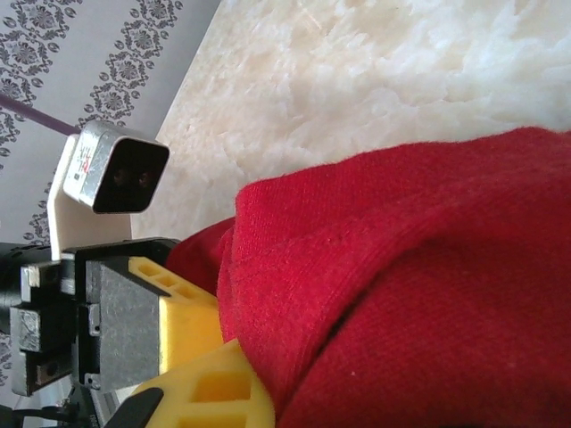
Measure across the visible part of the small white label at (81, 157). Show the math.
Physical size ≈ 3.3 cm
Edge pixels: (69, 196), (89, 136)
Size in pixels = √((89 − 69)² + (196 − 136)²) = 63 px
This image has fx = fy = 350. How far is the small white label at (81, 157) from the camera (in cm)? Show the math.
Depth = focal length × physical size ÷ size in pixels = 350 × 3.3 ÷ 63 = 18.3 cm
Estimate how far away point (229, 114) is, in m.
0.439
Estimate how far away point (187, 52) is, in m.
0.656
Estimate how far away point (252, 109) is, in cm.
40.5
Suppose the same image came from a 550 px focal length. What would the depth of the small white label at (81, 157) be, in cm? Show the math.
Depth = focal length × physical size ÷ size in pixels = 550 × 3.3 ÷ 63 = 28.8 cm
